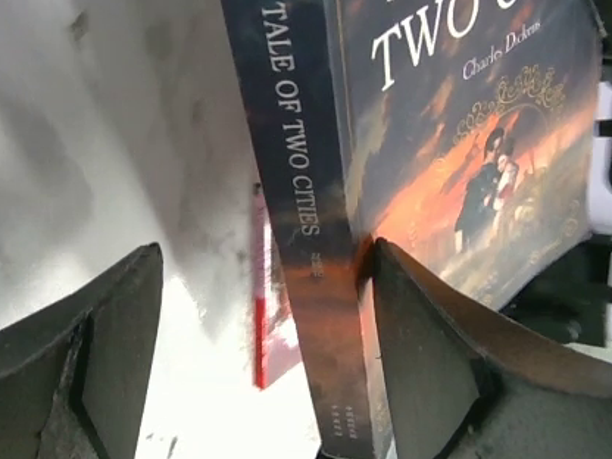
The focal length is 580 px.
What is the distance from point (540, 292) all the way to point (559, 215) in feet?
0.737

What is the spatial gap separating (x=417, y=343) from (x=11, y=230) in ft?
0.323

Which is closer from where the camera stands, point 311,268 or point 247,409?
point 311,268

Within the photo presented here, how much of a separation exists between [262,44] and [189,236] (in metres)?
0.110

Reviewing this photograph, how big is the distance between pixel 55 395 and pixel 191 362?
5.80 inches

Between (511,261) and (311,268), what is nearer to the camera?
(311,268)

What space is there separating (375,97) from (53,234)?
9.0cm

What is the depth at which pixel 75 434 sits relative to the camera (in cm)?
8.4

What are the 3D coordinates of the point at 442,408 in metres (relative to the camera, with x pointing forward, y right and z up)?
(0.092, 0.021, -0.027)

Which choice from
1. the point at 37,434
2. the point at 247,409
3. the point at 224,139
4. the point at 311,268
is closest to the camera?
the point at 37,434

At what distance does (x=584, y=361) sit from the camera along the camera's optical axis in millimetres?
79

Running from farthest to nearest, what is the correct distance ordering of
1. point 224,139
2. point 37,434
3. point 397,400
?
point 224,139 > point 397,400 > point 37,434

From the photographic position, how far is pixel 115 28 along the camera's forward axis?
15.3 cm

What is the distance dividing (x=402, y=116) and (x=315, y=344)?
68 mm

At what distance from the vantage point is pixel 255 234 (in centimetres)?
24.5

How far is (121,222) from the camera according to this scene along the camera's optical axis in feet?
0.558

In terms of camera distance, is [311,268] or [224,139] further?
[224,139]

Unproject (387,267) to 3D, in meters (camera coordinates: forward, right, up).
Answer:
(0.130, 0.018, -0.008)

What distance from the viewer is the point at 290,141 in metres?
0.119

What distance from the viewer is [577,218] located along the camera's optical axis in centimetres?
27.2

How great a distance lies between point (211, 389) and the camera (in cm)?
23.6

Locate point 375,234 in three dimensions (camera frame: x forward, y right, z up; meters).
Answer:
(0.146, 0.017, -0.001)

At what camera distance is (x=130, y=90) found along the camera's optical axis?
0.534ft
